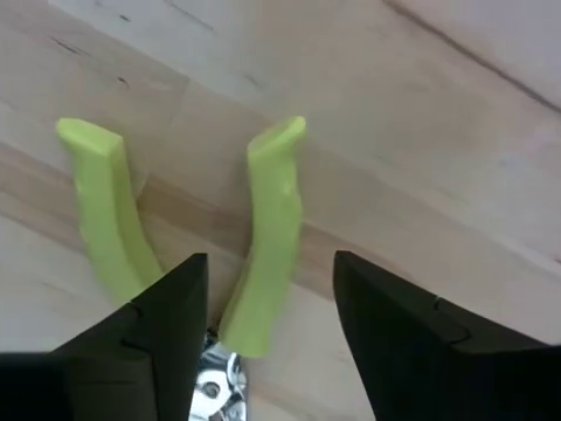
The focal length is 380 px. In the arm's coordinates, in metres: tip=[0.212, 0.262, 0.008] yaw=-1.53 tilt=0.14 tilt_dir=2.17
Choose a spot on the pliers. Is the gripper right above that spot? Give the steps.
Pliers: at (274, 234)
Where the gripper would land: (278, 271)
Offset right in the image ≈ -0.002 m
Offset up in the image ≈ 0.013 m
Image right, in the arm's axes = (cos(yaw), sin(yaw)) = (cos(-1.53), sin(-1.53)) = (0.041, -0.999)
Image up, in the arm's axes = (-sin(yaw), cos(yaw)) = (0.999, 0.041)
Move = offset right * image right + offset up * image up = -0.002 * (0.041, -0.999) + 0.013 * (0.999, 0.041) = (0.013, 0.003) m
New position = tip + move = (0.212, 0.262) + (0.013, 0.003) = (0.225, 0.265) m
Length of the move = sqrt(0.013^2 + 0.003^2) = 0.013 m
Lined up (within 0.02 m)? 0.013 < 0.02, so yes
